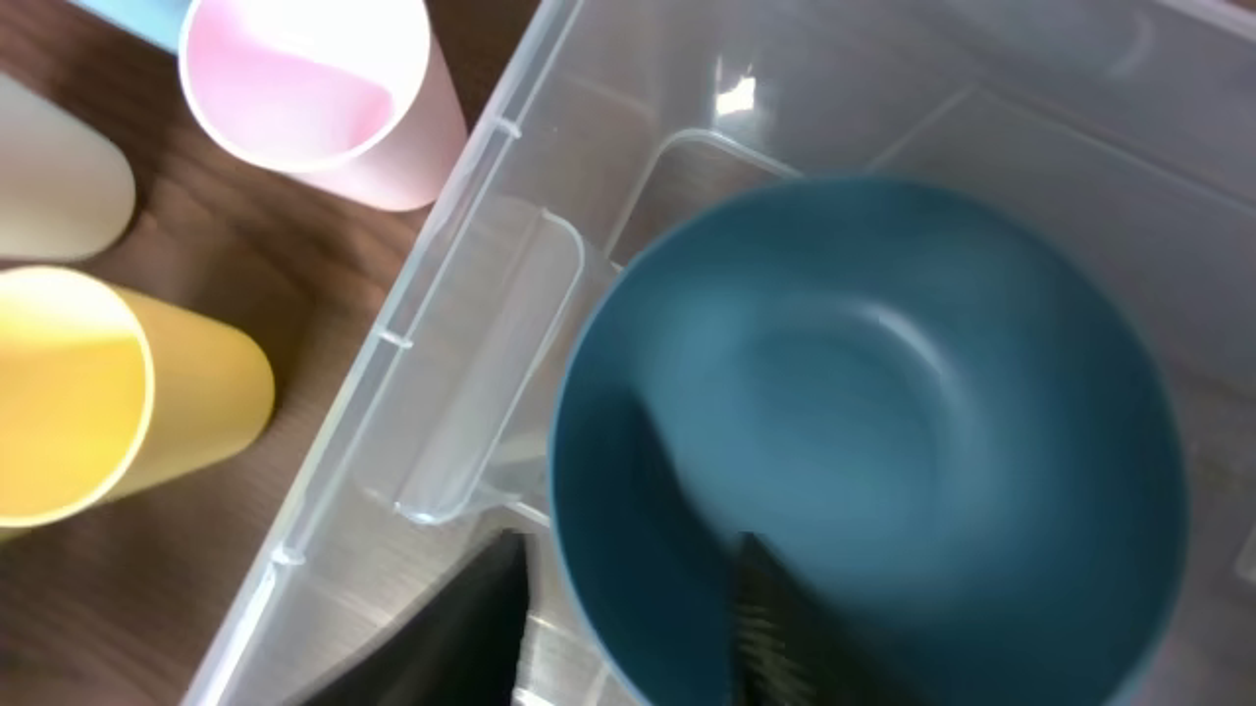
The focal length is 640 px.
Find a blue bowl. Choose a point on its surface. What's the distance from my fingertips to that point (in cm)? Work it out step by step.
Where the fingertips would meet: pixel (620, 584), depth ≈ 9.5 cm
Blue bowl: pixel (860, 389), depth ≈ 21.9 cm
Forward = object depth - fingertip depth = 21.9 - 9.5 = 12.4 cm
Right of the fingertips ≈ 8.2 cm
Down from the fingertips ≈ -2.1 cm
Straight-line distance = √(forward² + right² + down²) = √(12.4² + 8.2² + (-2.1)²) = 15.0 cm
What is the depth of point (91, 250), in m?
0.266
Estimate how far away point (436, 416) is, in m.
0.157
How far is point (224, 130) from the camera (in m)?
0.190
